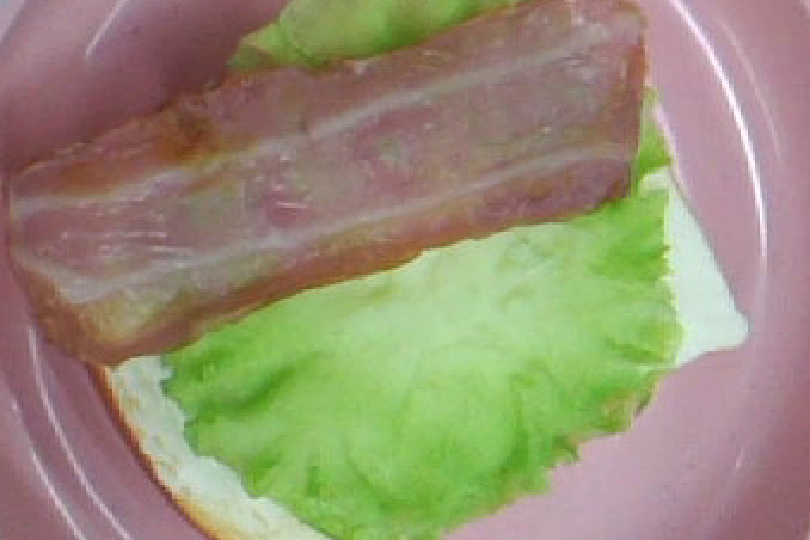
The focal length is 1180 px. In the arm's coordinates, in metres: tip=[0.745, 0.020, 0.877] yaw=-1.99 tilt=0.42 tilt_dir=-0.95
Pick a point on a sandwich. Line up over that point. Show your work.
Sandwich: at (390, 266)
Spot straight below the gripper: (232, 271)
Offset right in the image ~ 0.032 m
Offset up in the image ~ 0.000 m
Image right, in the arm's axes = (cos(yaw), sin(yaw)) = (cos(-1.99), sin(-1.99)) = (-0.407, -0.913)
Image up, in the arm's axes = (-sin(yaw), cos(yaw)) = (0.913, -0.407)
Move = offset right * image right + offset up * image up = 0.032 * (-0.407, -0.913) + 0.000 * (0.913, -0.407) = (-0.013, -0.029) m
Target = tip + move = (0.745, 0.020) + (-0.013, -0.029) = (0.732, -0.009) m
Length of the move = sqrt((-0.013)**2 + (-0.029)**2) = 0.032 m
Lined up already (within 0.02 m)? 0.032 >= 0.02, so no
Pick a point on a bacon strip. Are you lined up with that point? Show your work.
Bacon strip: at (280, 182)
Spot straight below the gripper: (232, 271)
Offset right in the image ~ 0.009 m
Offset up in the image ~ 0.017 m
Image right, in the arm's axes = (cos(yaw), sin(yaw)) = (cos(-1.99), sin(-1.99)) = (-0.407, -0.913)
Image up, in the arm's axes = (-sin(yaw), cos(yaw)) = (0.913, -0.407)
Move = offset right * image right + offset up * image up = 0.009 * (-0.407, -0.913) + 0.017 * (0.913, -0.407) = (0.012, -0.015) m
Target = tip + move = (0.745, 0.020) + (0.012, -0.015) = (0.757, 0.005) m
Length of the move = sqrt(0.012**2 + (-0.015)**2) = 0.019 m
Lined up (within 0.02 m)? 0.019 < 0.02, so yes
